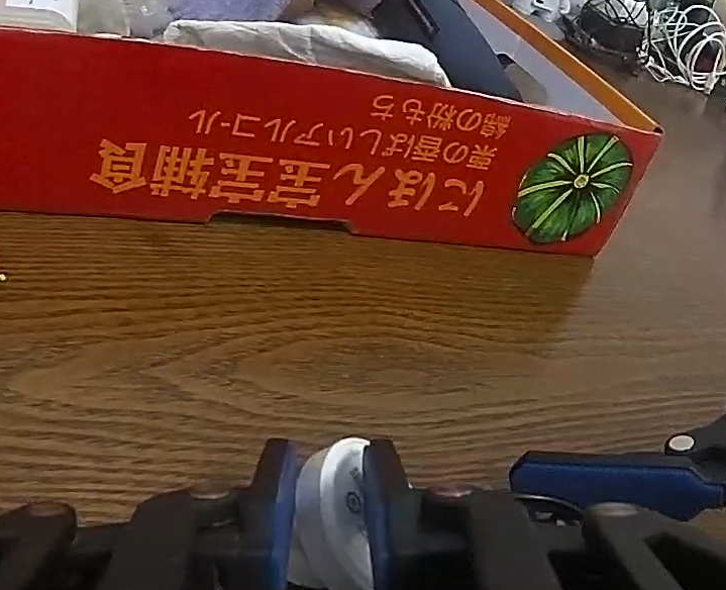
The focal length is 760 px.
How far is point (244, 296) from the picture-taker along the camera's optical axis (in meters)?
0.254

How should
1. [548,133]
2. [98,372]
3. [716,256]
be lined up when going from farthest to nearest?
[716,256], [548,133], [98,372]

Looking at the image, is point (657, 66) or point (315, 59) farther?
point (657, 66)

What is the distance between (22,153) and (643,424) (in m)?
0.242

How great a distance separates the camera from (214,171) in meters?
0.263

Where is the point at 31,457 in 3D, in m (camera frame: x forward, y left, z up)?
(0.176, 0.084, -0.042)

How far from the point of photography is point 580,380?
27.6 centimetres

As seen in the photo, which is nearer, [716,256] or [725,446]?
[725,446]

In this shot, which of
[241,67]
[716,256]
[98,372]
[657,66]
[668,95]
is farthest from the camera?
[657,66]

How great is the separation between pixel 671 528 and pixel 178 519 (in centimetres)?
6.4

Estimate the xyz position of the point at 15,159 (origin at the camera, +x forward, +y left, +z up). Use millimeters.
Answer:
(234, 118, 46)

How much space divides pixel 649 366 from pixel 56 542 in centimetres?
26.5

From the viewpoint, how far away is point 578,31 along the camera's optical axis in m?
0.797

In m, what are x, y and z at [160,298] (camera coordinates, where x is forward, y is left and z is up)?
(0.239, 0.066, -0.001)

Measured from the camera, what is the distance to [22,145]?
232 millimetres

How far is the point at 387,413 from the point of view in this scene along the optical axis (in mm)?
230

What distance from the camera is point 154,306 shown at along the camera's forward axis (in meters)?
0.236

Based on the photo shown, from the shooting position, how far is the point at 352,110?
262 mm

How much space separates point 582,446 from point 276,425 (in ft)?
0.347

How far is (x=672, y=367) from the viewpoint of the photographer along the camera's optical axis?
0.305 metres

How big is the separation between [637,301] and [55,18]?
279 millimetres

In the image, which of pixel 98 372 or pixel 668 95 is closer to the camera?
pixel 98 372

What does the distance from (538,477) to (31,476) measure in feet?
0.446
